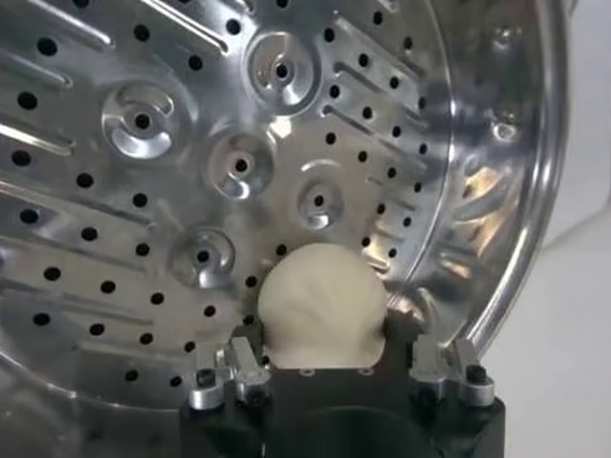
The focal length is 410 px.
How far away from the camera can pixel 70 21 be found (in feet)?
0.536

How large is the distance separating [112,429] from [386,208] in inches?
7.73

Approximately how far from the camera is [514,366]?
1.472ft

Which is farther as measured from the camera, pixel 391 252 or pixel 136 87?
pixel 391 252

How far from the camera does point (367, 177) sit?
0.249m

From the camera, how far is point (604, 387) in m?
0.400

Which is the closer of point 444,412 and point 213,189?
point 444,412

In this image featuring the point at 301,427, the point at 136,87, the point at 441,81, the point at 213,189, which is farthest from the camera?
the point at 441,81

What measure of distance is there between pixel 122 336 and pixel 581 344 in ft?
1.552

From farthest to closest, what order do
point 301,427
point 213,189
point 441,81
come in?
point 441,81, point 213,189, point 301,427

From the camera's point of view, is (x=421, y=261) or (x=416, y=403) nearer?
(x=416, y=403)

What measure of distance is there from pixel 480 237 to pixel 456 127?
0.071 m

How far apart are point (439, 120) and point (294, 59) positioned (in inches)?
4.14

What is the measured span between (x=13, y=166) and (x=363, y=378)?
0.166 m

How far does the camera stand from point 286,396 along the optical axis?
14.8 cm

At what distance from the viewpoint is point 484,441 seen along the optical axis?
131 mm

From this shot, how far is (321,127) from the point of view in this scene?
0.743ft

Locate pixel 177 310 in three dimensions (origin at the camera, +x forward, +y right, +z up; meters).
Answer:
(0.218, -0.068, -0.043)

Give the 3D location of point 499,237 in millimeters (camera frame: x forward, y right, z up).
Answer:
(232, 110, -5)

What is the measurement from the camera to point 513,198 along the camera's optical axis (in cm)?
22.7

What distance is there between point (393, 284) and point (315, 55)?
15.1cm

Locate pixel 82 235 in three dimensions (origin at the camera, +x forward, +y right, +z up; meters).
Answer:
(0.188, -0.102, -0.003)

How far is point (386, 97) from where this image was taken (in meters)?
0.242
